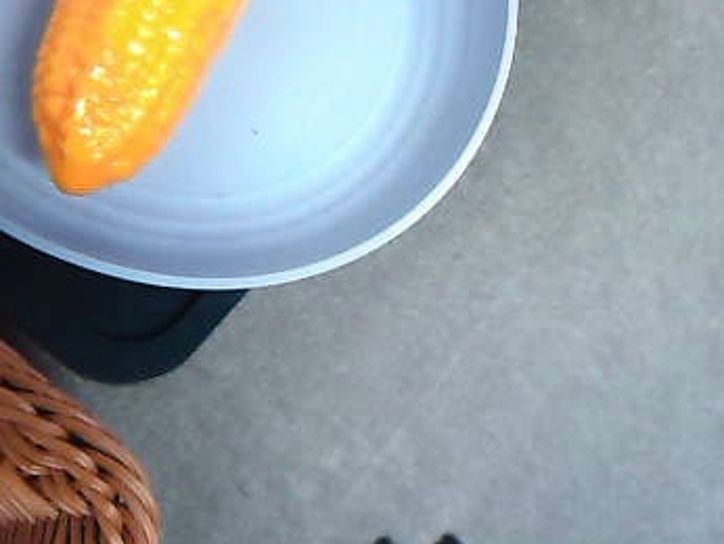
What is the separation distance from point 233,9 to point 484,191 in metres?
0.11

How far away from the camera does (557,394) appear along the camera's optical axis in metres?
0.33

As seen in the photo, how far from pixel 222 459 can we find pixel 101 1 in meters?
0.14

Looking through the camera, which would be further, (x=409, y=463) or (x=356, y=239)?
(x=409, y=463)

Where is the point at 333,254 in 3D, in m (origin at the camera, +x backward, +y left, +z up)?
(-0.282, 0.008, 0.005)

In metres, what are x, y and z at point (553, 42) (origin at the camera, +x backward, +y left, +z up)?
(-0.355, -0.071, 0.085)

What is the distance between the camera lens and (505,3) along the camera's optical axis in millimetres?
303

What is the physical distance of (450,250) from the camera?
0.33 metres

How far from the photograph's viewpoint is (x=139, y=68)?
0.828 ft

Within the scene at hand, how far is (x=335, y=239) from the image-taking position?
287mm

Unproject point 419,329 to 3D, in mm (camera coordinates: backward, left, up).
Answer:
(-321, -20, -20)

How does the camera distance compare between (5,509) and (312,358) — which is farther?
(312,358)

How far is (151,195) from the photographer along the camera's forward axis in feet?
0.95

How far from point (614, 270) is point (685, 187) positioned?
4.8 centimetres

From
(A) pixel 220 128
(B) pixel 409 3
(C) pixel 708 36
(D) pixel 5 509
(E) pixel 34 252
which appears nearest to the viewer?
(D) pixel 5 509

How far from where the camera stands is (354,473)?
0.31 m

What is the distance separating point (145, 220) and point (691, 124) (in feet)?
0.70

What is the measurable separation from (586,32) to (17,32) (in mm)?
199

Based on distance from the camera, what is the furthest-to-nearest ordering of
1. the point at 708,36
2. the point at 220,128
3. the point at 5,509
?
the point at 708,36 > the point at 220,128 > the point at 5,509

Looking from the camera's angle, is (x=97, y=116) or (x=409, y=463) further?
(x=409, y=463)

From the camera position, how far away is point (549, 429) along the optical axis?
33.1 cm

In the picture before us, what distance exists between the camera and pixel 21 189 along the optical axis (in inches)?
10.67

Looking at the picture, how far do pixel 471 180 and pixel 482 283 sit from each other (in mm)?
37
